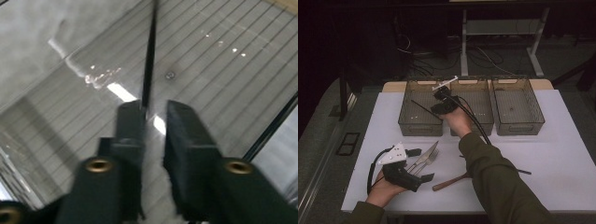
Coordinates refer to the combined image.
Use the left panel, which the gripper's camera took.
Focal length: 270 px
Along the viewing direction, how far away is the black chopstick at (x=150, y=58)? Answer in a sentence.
The depth is 21.7 cm.
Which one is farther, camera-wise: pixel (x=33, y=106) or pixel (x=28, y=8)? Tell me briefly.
Probably pixel (x=33, y=106).
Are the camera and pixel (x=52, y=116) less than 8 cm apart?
No
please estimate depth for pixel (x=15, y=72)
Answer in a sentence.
It's 19.0 cm away.
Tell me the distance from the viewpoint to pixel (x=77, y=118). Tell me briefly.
Estimated at 19.8 cm.
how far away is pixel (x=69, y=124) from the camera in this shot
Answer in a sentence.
It's roughly 19.6 cm from the lens.
